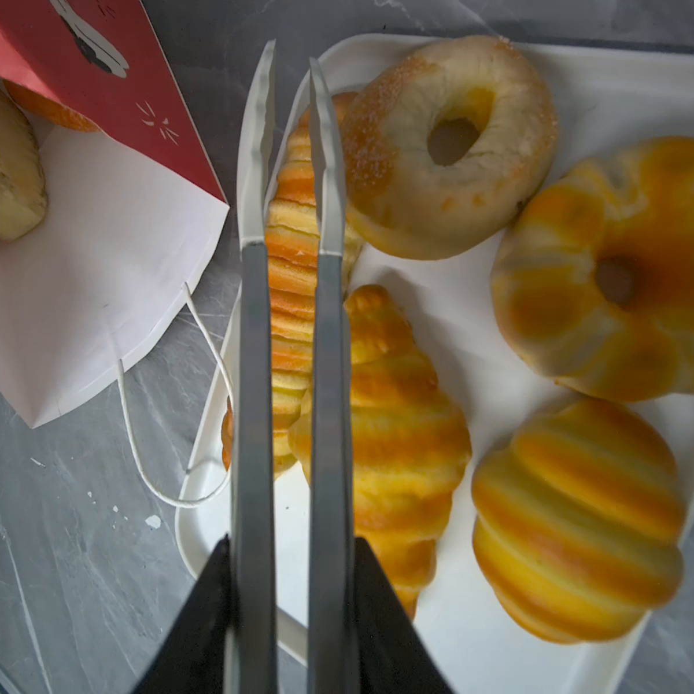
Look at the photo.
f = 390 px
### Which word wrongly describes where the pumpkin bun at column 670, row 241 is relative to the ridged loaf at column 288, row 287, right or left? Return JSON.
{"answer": "left"}

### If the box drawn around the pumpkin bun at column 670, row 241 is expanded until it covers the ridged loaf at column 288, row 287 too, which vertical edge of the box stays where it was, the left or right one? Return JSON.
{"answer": "right"}

